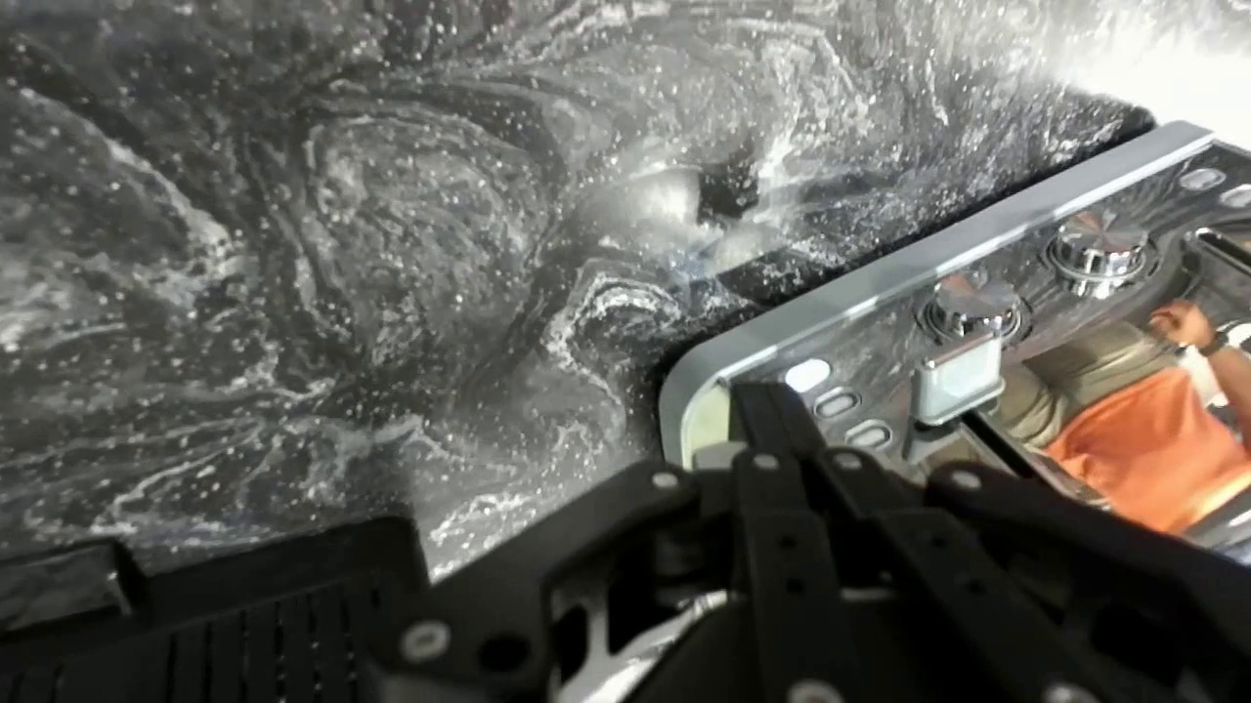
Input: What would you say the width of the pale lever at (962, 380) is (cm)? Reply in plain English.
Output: The physical width of the pale lever at (962, 380) comes out to 3.1 cm.
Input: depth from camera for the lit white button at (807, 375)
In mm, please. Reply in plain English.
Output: In this image, the depth of the lit white button at (807, 375) is roughly 252 mm.
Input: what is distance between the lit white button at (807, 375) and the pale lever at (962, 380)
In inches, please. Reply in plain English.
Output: The real-world distance between the lit white button at (807, 375) and the pale lever at (962, 380) is approximately 2.0 in.
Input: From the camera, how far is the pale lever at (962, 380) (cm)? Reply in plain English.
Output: The pale lever at (962, 380) lies at roughly 22.1 cm from the camera.
